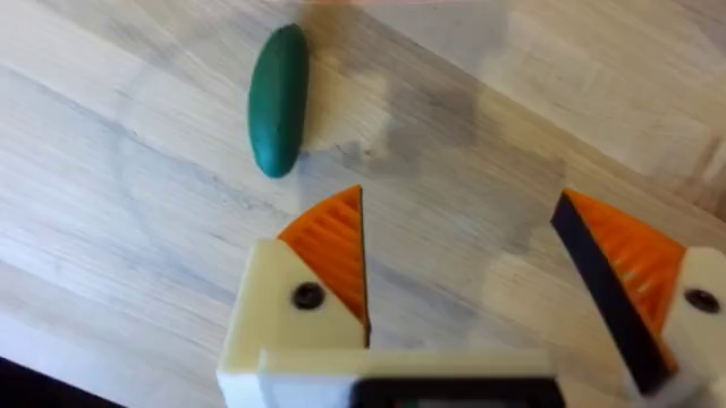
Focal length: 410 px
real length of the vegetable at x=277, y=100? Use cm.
9.2
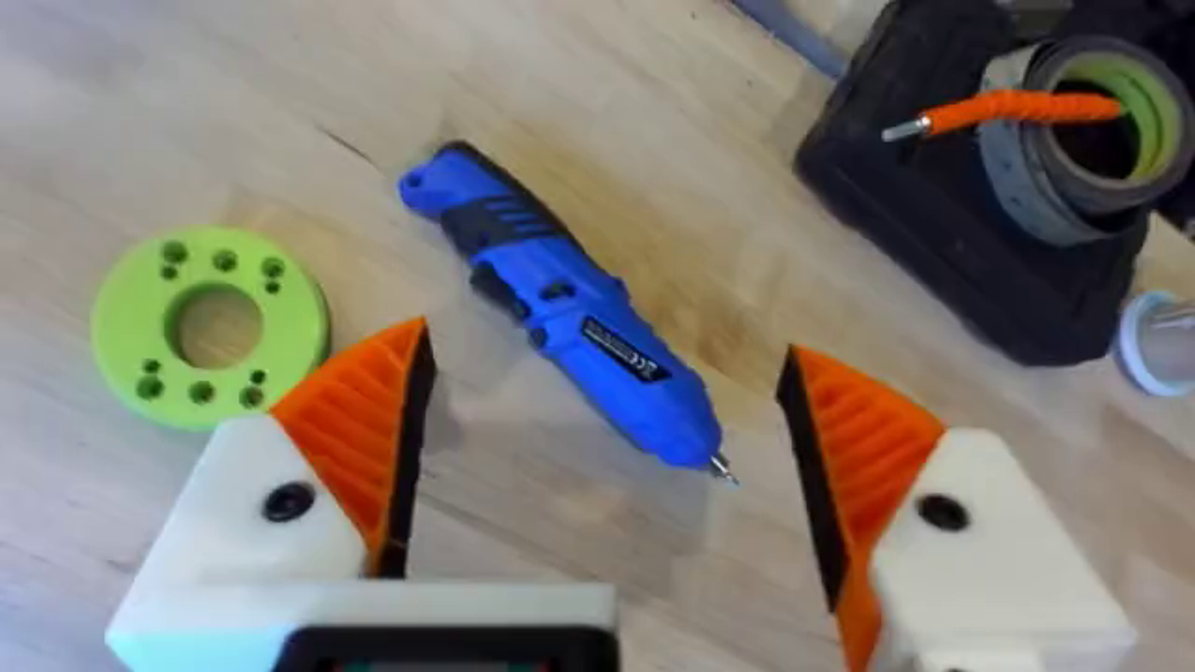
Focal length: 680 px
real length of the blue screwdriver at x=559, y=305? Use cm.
22.0
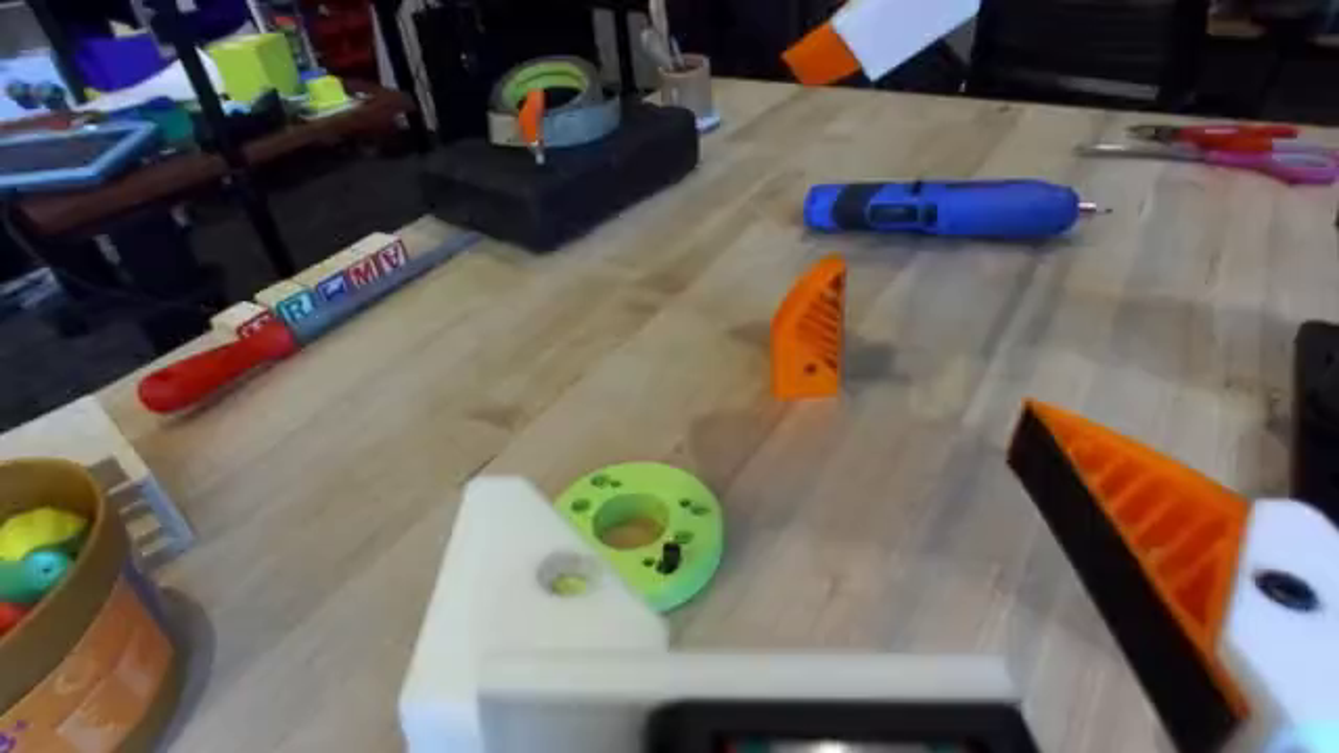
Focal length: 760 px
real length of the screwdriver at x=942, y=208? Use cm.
23.9
